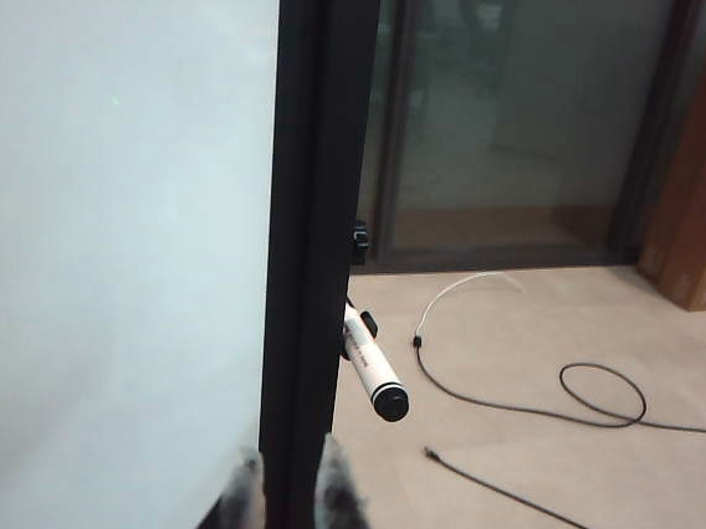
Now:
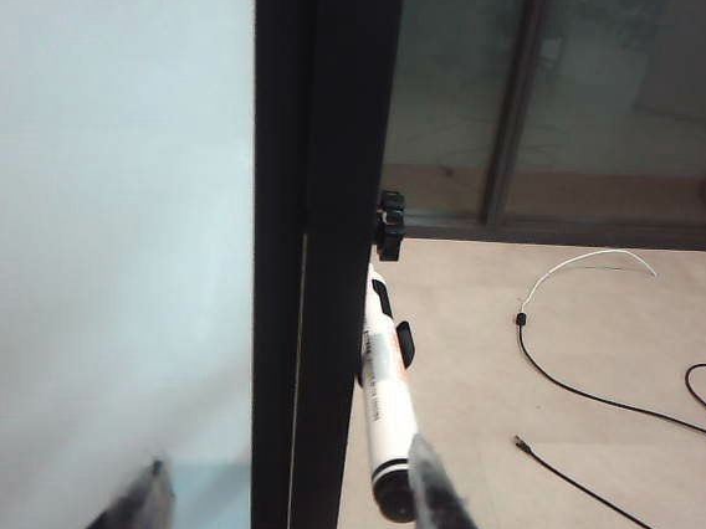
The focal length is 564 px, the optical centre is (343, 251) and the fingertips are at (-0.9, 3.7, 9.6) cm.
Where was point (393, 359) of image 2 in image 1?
[366, 332]
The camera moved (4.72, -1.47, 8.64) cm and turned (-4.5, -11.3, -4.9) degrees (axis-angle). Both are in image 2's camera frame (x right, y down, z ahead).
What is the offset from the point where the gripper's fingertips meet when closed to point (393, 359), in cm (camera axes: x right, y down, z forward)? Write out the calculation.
In image 1: (366, 332)
Lens distortion: small
Without the rotation = (366, 332) rotated by (4.5, 11.3, 4.9) degrees = (474, 295)
Shift in x = 474 - 393 = 81 px
Pixels from centre = 474 - 343 = 131 px
Depth = (focal length * move right - pixels from centre * move ahead) / shift = (564 * 4.72 - 131 * 8.64) / 81 = (2662.08 - 1131.84) / 81 = 1530.24 / 81 = 18.9 cm
Right of the camera = (x - centre x) * depth / focal length = (393 - 343) * 18.9 / 564 = 1.7 cm
Down from the camera = (y - centre y) * depth / focal length = (359 - 251) * 18.9 / 564 = 3.6 cm
Offset = (right, down, depth) - fingertips = (1.7, 3.6, 18.9) - (-0.9, 3.7, 9.6) = (2.6, -0.1, 9.3) cm
If I closed now, would that point be between the fingertips? no
